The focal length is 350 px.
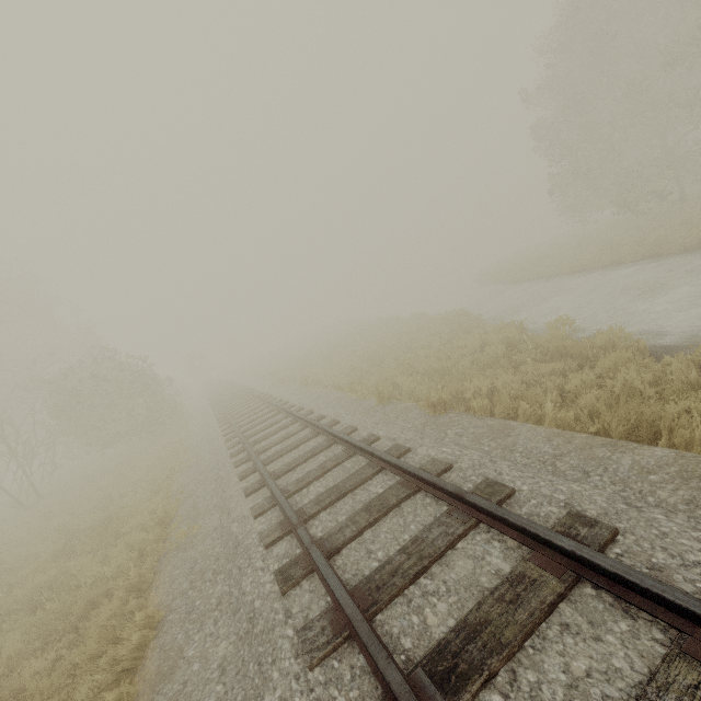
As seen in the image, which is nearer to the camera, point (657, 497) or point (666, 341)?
point (657, 497)

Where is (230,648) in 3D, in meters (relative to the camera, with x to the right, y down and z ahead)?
(-1.20, 2.98, 3.49)

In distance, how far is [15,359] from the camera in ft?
93.9

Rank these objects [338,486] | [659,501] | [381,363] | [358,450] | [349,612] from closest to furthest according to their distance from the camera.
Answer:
[349,612]
[659,501]
[338,486]
[358,450]
[381,363]

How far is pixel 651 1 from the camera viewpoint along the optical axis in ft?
59.9

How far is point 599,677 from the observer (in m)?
2.02

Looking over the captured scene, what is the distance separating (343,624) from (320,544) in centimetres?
118

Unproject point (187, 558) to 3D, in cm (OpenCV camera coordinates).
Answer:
(-256, 327, 552)

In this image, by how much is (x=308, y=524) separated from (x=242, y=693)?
1.89m

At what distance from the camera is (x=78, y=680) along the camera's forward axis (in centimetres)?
432

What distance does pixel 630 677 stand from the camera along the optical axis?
197 centimetres

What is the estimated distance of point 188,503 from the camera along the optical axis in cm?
777

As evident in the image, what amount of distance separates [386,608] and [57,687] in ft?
15.4

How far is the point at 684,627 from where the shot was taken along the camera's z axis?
201 centimetres

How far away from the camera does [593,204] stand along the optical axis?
2403 centimetres

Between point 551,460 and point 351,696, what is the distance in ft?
10.3

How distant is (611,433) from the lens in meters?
4.52

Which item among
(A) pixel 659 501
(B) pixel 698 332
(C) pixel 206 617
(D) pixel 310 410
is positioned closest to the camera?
(A) pixel 659 501

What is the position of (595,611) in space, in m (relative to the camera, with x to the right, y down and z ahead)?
(1.64, 1.75, 2.34)

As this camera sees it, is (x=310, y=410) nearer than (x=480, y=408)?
No

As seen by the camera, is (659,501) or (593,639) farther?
(659,501)

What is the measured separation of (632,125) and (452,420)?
73.3 ft
